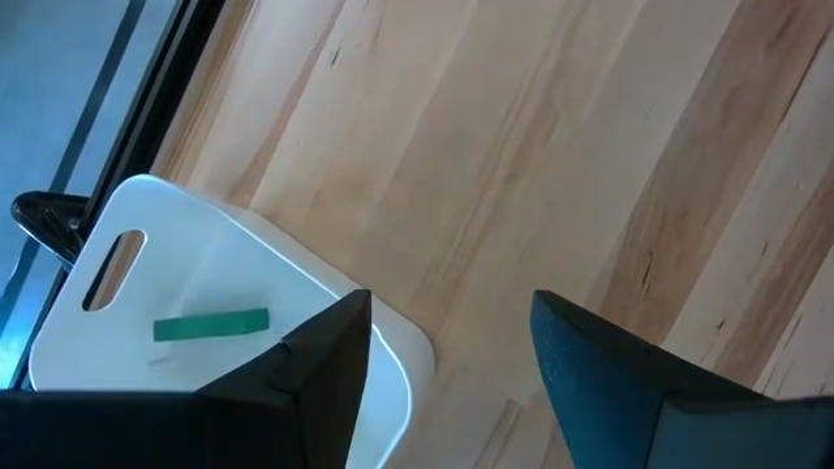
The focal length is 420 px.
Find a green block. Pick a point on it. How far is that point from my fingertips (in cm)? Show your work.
Where the fingertips would meet: at (458, 311), depth ≈ 11.0 cm
Green block: at (213, 325), depth ≈ 26.9 cm
Forward = object depth - fingertip depth = 26.9 - 11.0 = 15.9 cm
Right of the fingertips ≈ -14.2 cm
Down from the fingertips ≈ 3.7 cm
Total distance = √(forward² + right² + down²) = √(15.9² + (-14.2)² + 3.7²) = 21.6 cm
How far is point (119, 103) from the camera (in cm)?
148.1
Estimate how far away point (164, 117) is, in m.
0.315
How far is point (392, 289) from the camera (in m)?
0.263
